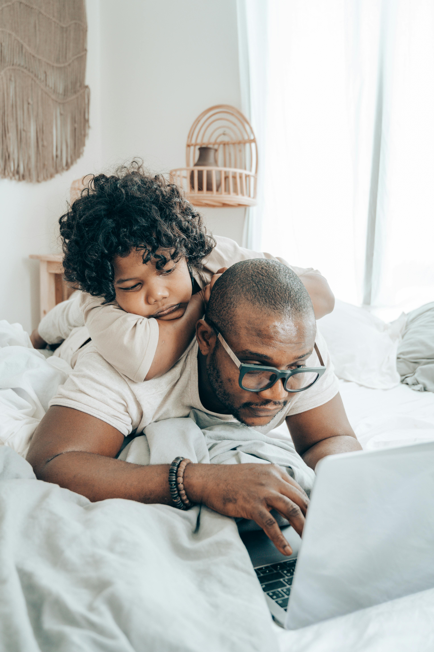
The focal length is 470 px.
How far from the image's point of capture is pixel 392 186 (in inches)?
104

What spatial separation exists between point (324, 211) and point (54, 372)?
7.10 ft

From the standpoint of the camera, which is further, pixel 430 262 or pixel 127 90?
pixel 127 90

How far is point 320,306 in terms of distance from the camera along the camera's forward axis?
121cm

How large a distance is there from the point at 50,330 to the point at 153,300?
44.7 inches

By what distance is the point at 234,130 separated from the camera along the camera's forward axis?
11.3 ft

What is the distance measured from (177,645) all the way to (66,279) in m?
0.94

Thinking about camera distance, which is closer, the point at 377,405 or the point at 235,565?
the point at 235,565

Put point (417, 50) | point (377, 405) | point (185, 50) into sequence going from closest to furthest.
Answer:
point (377, 405)
point (417, 50)
point (185, 50)

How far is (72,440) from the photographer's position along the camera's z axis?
0.90m

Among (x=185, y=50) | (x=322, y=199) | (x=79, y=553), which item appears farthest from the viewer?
(x=185, y=50)

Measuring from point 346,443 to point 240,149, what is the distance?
2.76 metres

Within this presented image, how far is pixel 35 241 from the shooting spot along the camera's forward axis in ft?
12.1

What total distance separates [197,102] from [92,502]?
3472mm

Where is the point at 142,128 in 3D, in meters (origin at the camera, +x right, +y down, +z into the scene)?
(-0.62, -1.64, 3.92)

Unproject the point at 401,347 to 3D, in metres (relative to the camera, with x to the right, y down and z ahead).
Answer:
(0.88, 0.10, 2.25)

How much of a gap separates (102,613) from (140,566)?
0.25 ft

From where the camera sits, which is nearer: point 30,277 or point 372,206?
point 372,206

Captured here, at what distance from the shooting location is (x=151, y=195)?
1116 millimetres

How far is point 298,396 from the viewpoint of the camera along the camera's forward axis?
113 centimetres

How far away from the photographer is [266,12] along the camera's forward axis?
10.3 ft

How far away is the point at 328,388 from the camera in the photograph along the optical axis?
1170mm

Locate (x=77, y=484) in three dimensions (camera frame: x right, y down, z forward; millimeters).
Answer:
(-243, 277, 824)
